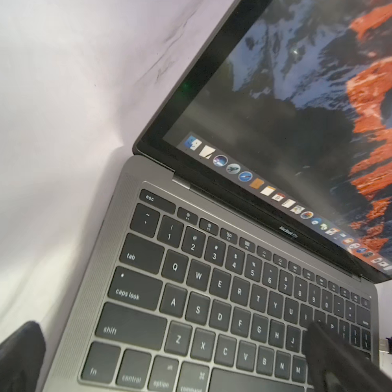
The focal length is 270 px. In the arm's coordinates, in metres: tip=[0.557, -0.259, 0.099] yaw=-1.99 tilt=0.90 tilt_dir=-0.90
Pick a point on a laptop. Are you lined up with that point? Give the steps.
Laptop: at (215, 300)
Spot straight below the gripper: (120, 315)
Offset right in the picture ≈ 0.066 m
Offset up in the picture ≈ 0.003 m
Picture right, in the arm's axes = (cos(yaw), sin(yaw)) = (cos(-1.99), sin(-1.99)) = (-0.407, -0.913)
Picture up, in the arm's axes = (-sin(yaw), cos(yaw)) = (0.913, -0.407)
Move = offset right × picture right + offset up × picture up = 0.066 × (-0.407, -0.913) + 0.003 × (0.913, -0.407) = (-0.024, -0.061) m
New position = tip + move = (0.557, -0.259) + (-0.024, -0.061) = (0.533, -0.320) m
Length of the move = √((-0.024)² + (-0.061)²) = 0.066 m
Lined up (within 0.02 m)? 0.066 ≥ 0.02, so no
